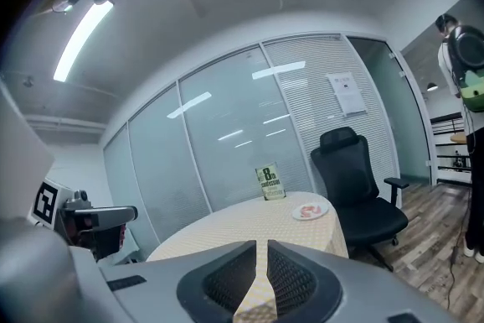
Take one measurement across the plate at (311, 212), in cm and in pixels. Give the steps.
Physical size ≈ 16.1 cm
Opposite edges: (292, 215), (330, 206)
Size in pixels = √((330 - 292)² + (215 - 206)²) = 39 px
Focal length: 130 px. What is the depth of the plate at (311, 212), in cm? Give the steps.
Distance = focal length · physical size / size in pixels = 130 · 16.1 / 39 = 53.7 cm
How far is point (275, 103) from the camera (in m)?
1.132
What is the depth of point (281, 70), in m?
1.078
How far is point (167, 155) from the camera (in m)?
1.296
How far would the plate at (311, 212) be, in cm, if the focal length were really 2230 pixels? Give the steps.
Distance = focal length · physical size / size in pixels = 2230 · 16.1 / 39 = 920.6 cm
